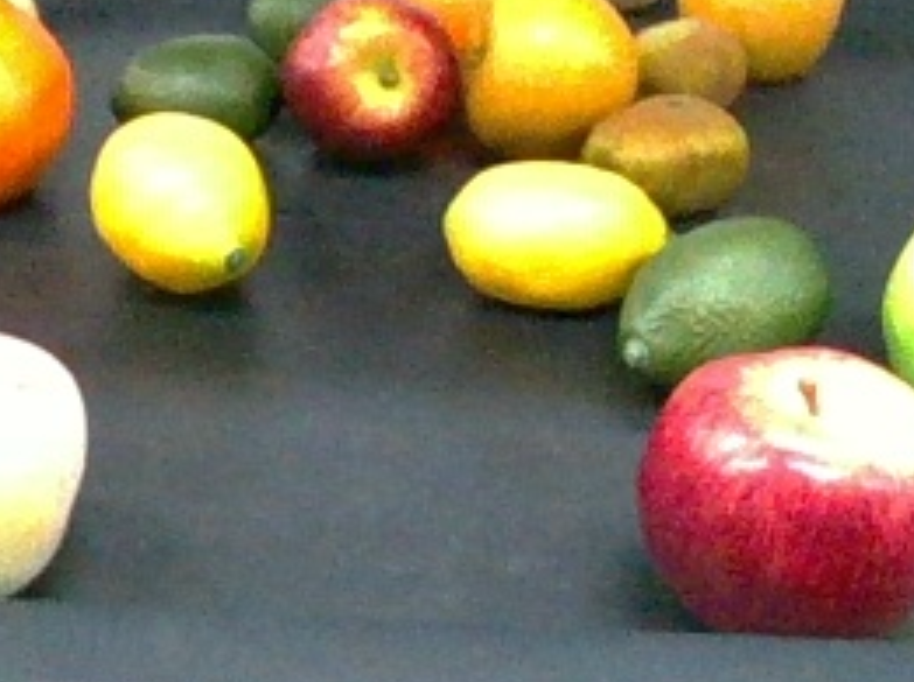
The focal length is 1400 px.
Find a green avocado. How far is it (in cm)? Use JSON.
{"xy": [723, 295], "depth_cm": 47.7}
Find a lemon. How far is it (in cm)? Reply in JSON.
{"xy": [555, 236], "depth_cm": 52.3}
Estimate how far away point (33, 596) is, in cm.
38.9
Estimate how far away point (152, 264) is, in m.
0.537
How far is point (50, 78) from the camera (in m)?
0.604
